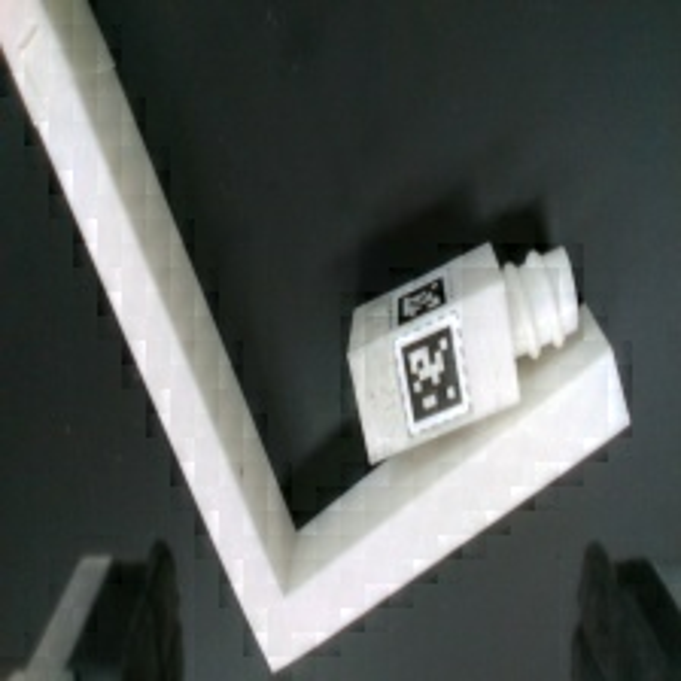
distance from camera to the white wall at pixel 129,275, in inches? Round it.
8
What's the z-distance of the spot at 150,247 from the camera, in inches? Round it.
8
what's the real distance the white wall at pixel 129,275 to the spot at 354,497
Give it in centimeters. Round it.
12
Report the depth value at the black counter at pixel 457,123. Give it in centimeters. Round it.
20
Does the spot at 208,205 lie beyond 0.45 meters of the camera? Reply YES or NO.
NO
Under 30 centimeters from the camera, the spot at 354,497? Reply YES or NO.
YES
